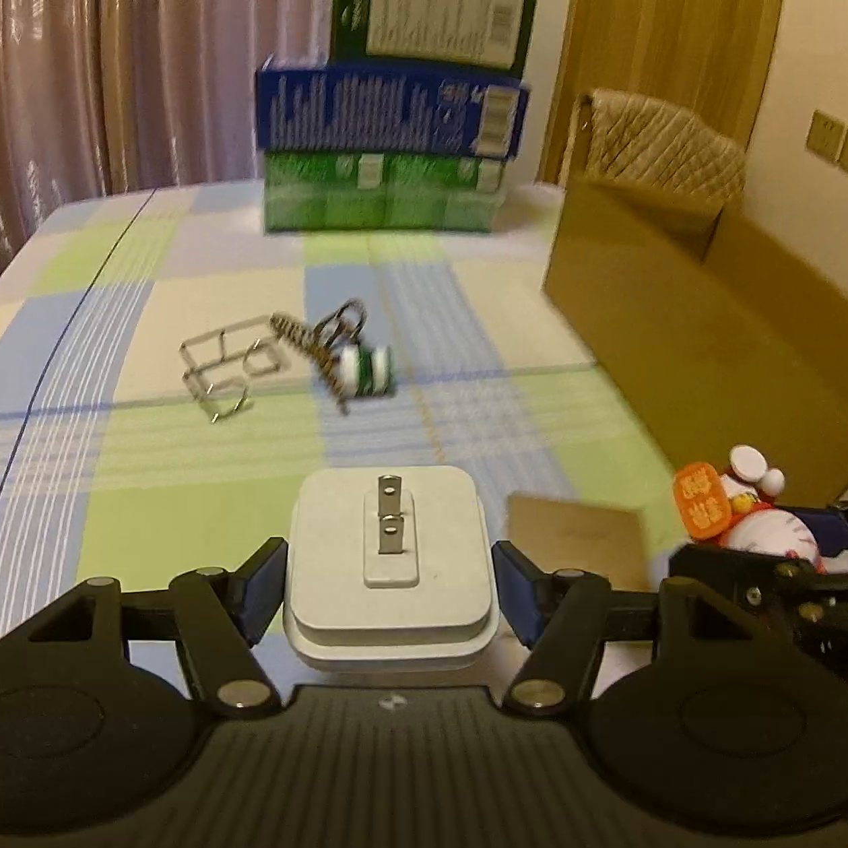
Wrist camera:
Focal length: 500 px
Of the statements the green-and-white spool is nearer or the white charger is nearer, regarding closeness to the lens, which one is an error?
the green-and-white spool is nearer
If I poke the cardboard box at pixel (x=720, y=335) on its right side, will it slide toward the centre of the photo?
yes
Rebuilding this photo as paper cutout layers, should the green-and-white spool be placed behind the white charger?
yes
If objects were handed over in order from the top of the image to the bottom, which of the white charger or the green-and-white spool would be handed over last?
the white charger
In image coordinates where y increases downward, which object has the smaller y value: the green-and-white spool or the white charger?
the green-and-white spool
